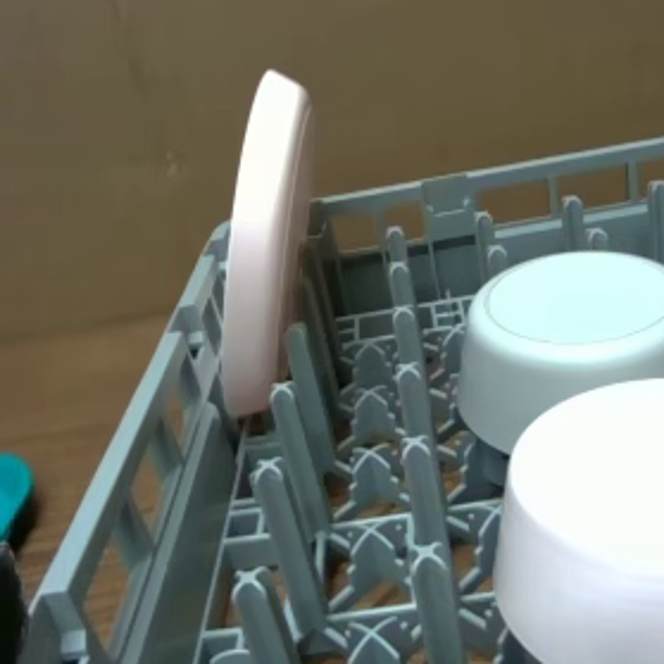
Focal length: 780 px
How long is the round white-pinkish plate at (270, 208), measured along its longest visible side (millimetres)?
About 156 millimetres.
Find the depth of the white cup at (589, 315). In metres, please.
Somewhere near 0.316 metres.
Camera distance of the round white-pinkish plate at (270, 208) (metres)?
The depth is 0.333 metres.
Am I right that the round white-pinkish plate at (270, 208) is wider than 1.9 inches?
No
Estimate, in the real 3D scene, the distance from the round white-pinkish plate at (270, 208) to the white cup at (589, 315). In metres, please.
roughly 0.142 metres
